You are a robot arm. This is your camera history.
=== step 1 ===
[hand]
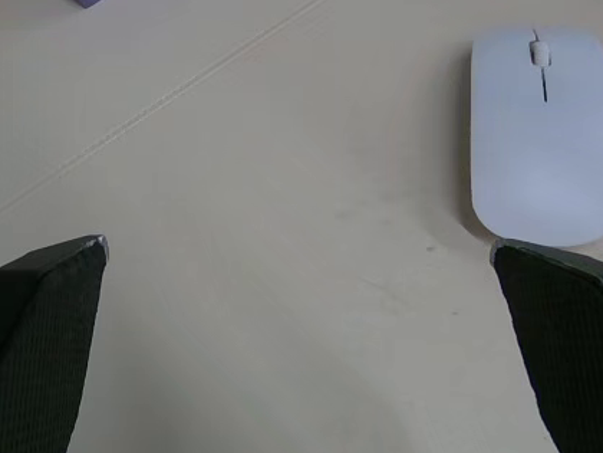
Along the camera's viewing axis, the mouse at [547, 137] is 0.240 m out.
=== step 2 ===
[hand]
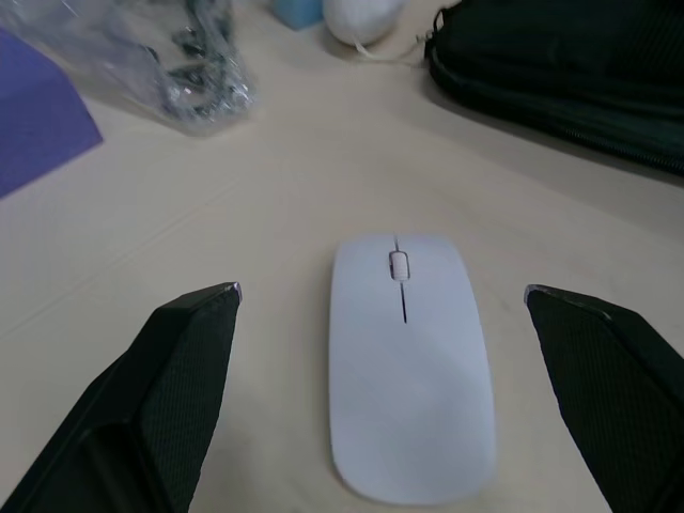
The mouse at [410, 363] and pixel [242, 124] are 0.221 m apart.
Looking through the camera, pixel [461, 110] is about 0.286 m away.
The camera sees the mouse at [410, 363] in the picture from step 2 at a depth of 0.154 m.
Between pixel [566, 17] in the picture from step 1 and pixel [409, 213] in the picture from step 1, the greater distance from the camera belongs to pixel [566, 17] in the picture from step 1.
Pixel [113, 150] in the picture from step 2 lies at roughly 0.291 m from the camera.
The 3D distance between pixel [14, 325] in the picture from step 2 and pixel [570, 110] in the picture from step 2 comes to 0.312 m.
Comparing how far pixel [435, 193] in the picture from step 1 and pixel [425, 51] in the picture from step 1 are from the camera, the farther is pixel [425, 51] in the picture from step 1.
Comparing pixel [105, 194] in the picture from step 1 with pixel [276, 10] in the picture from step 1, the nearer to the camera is pixel [105, 194] in the picture from step 1.
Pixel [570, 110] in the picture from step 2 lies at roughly 0.238 m from the camera.
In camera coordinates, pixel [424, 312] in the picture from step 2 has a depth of 0.167 m.
